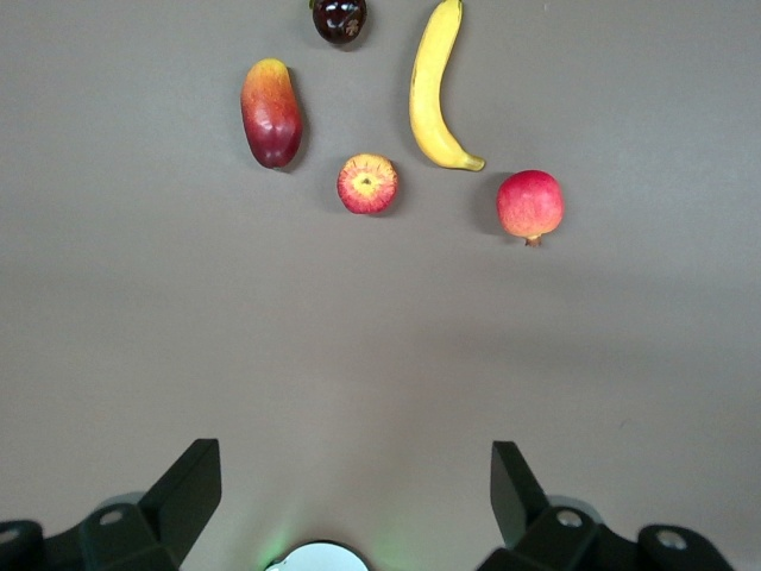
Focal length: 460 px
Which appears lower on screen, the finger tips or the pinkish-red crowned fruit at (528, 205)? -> the finger tips
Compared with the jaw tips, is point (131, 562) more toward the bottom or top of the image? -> bottom
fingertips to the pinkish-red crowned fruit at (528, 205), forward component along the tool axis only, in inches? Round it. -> 14 inches
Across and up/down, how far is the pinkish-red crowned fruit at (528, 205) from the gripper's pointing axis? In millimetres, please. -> right: 169 millimetres, up: 126 millimetres
